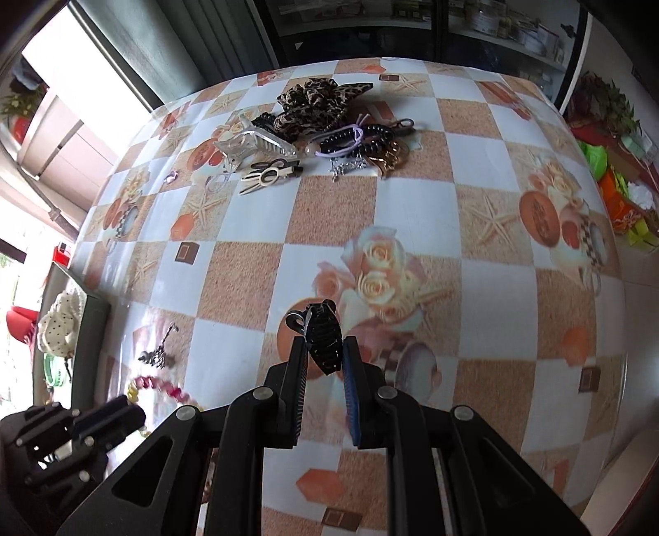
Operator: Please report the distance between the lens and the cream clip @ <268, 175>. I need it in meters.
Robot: ~0.208 m
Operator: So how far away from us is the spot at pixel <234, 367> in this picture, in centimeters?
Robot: ~16.5 cm
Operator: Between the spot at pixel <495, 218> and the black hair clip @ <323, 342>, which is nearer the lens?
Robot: the black hair clip @ <323, 342>
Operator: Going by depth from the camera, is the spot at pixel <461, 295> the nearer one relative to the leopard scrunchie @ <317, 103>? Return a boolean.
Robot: true
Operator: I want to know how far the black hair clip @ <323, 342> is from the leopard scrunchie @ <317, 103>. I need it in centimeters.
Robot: ~20.6 cm
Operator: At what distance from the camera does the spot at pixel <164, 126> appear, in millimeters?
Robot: ~315 mm
